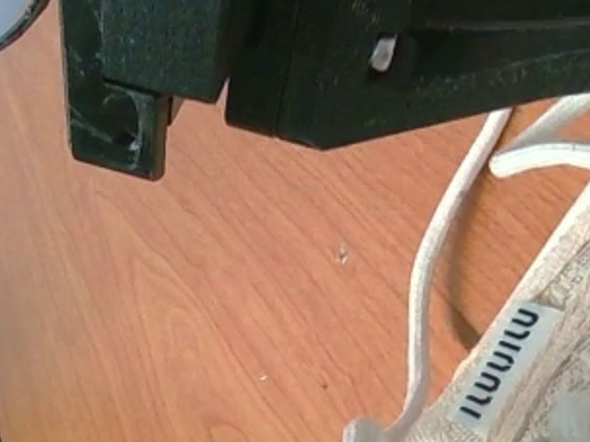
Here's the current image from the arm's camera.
The scene depth at the point at 90,279 is 37.6 centimetres.
The range from the camera to the point at 454,246 is 21.5 centimetres.
The point at 207,380 appears at a camera distance of 28.0 centimetres.
Measured point to point, the point at 211,312 and the point at 331,145 are 17.9 centimetres apart.
